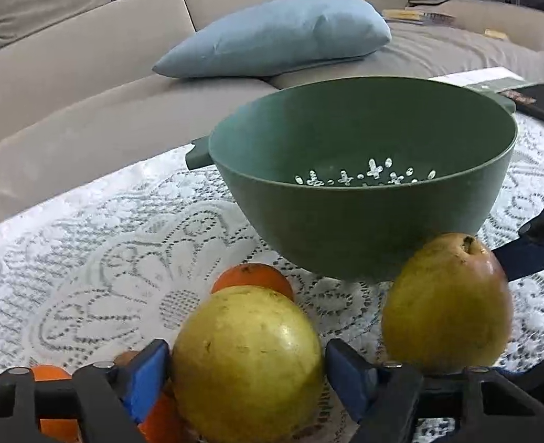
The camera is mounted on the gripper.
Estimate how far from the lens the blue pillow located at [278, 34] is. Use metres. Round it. ~0.66 metres
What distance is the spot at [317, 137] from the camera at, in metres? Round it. ~0.33 metres
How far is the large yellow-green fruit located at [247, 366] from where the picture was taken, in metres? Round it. ~0.12 metres
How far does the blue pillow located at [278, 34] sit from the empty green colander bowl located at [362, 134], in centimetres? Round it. ~43 centimetres
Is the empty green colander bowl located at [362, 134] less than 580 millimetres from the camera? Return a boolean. true
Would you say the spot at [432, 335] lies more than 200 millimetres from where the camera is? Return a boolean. false
